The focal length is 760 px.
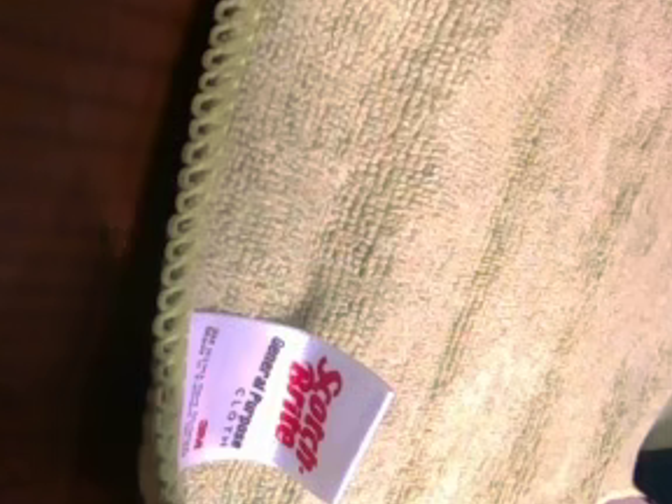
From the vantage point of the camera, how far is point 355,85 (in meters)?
0.113

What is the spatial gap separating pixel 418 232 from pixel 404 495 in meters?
0.060

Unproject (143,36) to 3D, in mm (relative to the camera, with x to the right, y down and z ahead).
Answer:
(-21, -24, 82)

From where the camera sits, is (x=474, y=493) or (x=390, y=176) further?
(x=474, y=493)

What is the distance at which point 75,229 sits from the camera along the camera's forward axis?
0.265 feet

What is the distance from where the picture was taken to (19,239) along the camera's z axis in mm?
75

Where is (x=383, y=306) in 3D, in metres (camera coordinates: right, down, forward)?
(0.007, 0.010, 0.135)

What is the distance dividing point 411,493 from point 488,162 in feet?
0.229

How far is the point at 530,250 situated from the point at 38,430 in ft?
0.391

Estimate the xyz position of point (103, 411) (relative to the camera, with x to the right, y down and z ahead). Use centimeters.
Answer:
(-2.9, 2.0, 9.2)

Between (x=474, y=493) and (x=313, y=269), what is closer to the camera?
(x=313, y=269)

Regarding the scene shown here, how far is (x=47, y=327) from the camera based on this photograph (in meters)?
0.081

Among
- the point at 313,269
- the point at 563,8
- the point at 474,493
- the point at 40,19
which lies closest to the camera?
the point at 40,19

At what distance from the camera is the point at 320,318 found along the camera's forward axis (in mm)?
121

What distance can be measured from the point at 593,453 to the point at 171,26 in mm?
215

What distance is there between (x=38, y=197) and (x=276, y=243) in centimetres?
4.0

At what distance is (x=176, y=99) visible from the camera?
8.8 centimetres

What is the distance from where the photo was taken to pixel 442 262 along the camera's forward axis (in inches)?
5.74

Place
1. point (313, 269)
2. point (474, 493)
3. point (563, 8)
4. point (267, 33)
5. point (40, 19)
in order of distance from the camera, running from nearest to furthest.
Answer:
point (40, 19) → point (267, 33) → point (313, 269) → point (563, 8) → point (474, 493)

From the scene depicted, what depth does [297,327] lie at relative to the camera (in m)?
0.118

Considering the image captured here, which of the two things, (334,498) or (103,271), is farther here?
(334,498)

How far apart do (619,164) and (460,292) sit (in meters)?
0.064

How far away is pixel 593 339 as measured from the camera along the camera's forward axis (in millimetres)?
220
